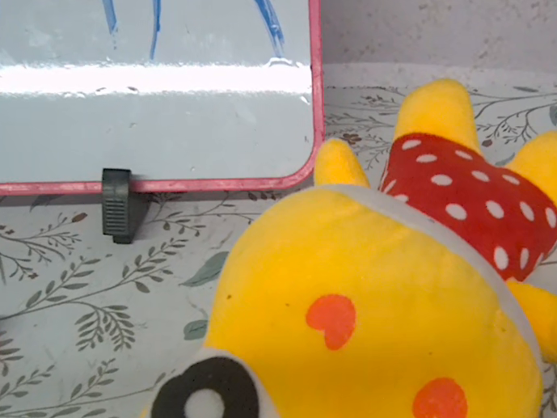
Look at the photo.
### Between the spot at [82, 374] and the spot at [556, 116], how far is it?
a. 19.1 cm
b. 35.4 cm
b

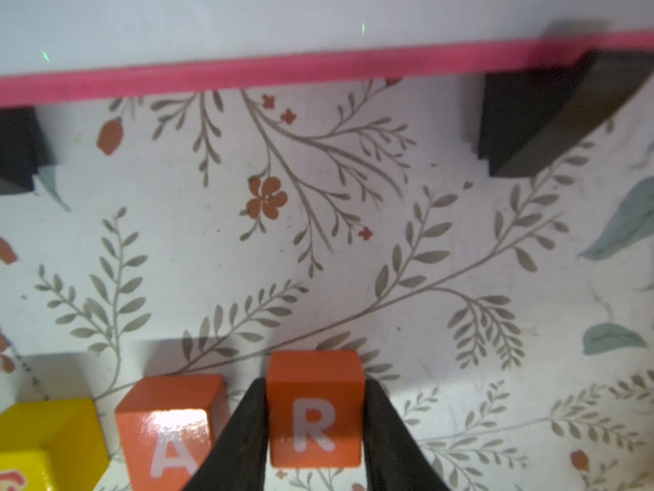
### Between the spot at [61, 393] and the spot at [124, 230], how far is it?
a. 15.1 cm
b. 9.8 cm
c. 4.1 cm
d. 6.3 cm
d

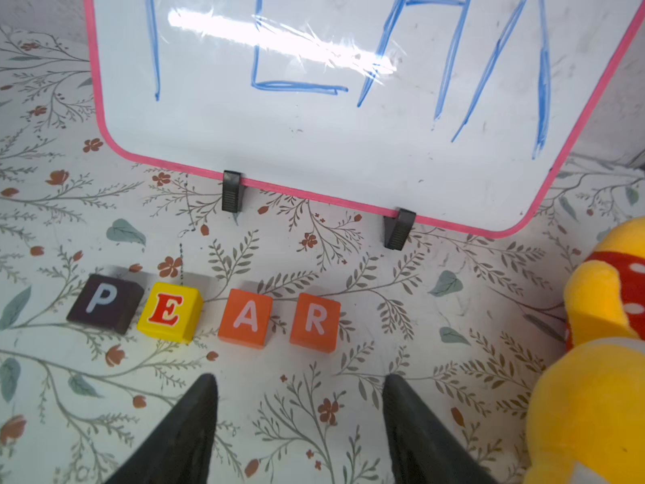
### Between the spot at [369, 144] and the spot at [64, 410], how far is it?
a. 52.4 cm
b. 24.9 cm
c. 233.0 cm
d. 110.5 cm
b

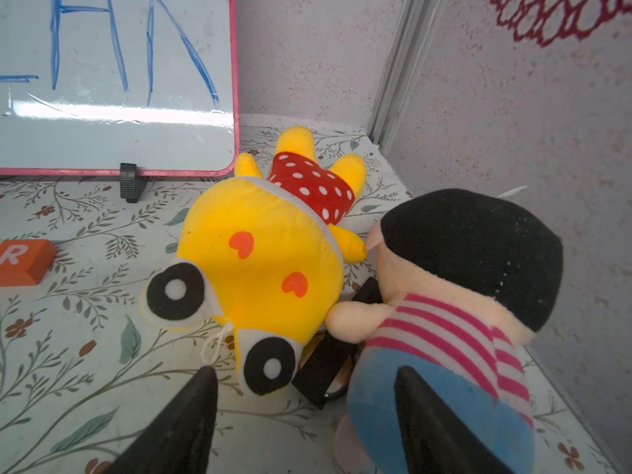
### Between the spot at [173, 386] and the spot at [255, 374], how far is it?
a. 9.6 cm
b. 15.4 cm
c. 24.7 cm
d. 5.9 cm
d

